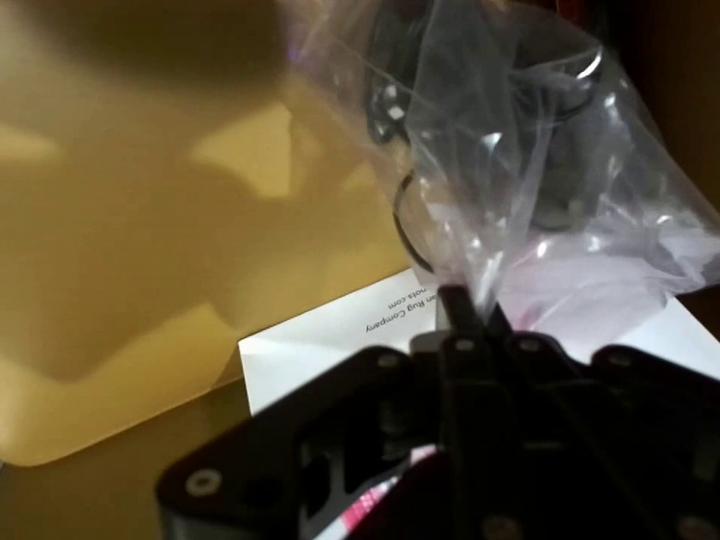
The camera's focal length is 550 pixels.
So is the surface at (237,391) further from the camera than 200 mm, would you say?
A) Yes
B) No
A
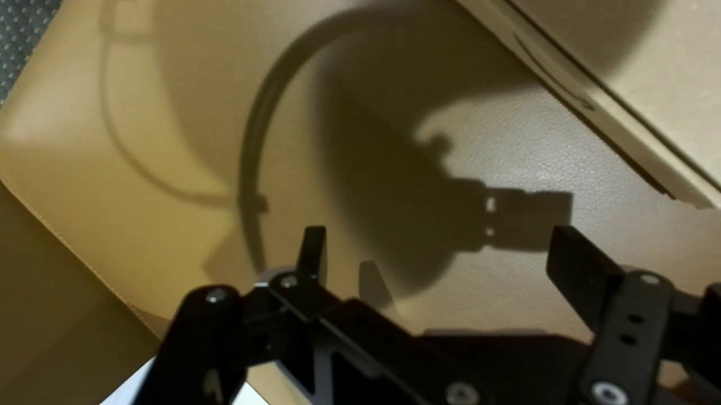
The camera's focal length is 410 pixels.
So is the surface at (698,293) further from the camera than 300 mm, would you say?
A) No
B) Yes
A
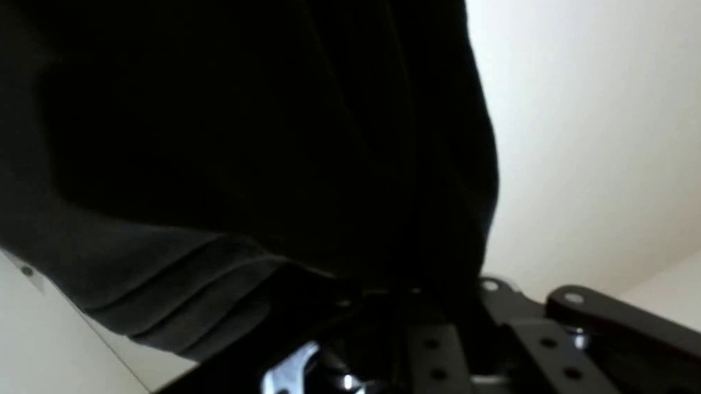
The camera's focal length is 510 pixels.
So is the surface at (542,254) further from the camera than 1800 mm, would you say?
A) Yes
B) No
B
